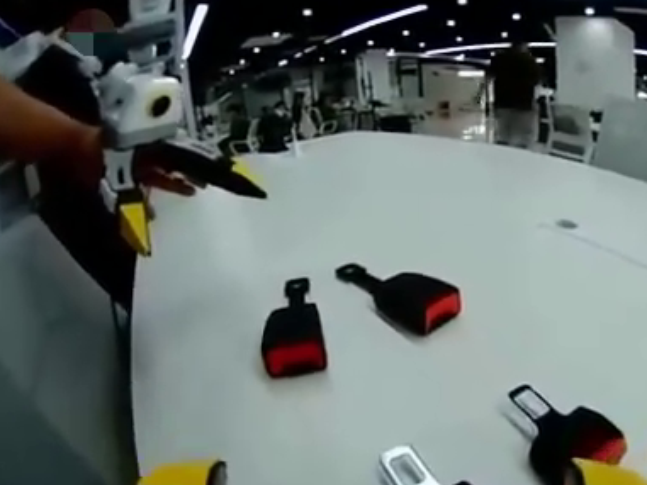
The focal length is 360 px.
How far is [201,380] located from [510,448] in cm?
24.5

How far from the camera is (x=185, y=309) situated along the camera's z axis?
394 millimetres

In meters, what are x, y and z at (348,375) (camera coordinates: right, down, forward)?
(0.018, 0.100, 0.257)

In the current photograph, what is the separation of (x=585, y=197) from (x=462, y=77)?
575.6 cm

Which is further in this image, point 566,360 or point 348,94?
point 348,94

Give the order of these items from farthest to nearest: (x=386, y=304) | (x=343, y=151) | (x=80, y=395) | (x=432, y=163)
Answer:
(x=343, y=151) → (x=432, y=163) → (x=386, y=304) → (x=80, y=395)

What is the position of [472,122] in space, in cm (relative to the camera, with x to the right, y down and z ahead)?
(231.8, -204.2, 526.3)

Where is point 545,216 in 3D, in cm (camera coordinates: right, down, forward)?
(35.4, -5.6, 50.1)

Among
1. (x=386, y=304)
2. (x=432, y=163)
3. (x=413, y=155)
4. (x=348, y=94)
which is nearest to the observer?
(x=386, y=304)

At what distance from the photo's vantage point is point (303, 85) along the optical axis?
5.943m

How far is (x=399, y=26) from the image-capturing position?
5.387 meters

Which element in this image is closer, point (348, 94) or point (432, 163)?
point (432, 163)

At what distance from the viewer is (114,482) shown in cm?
18.0

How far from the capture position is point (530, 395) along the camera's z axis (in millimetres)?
189

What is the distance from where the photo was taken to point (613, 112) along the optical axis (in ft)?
2.618

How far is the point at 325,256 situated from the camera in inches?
18.03

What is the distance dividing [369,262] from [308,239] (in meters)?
0.126

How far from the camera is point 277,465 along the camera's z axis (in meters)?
0.191

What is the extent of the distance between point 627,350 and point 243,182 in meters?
0.386

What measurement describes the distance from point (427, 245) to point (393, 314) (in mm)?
169

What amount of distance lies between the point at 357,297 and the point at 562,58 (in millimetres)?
5644

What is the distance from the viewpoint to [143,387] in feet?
0.914

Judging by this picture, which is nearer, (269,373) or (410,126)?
(269,373)
